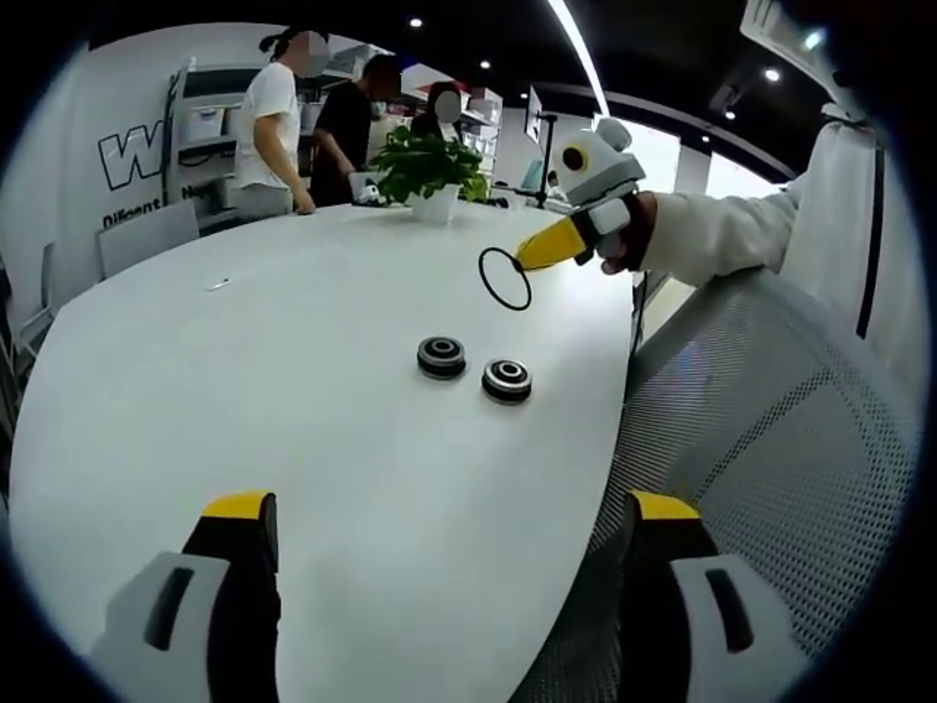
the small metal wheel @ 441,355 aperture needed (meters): 0.040
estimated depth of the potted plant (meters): 0.753
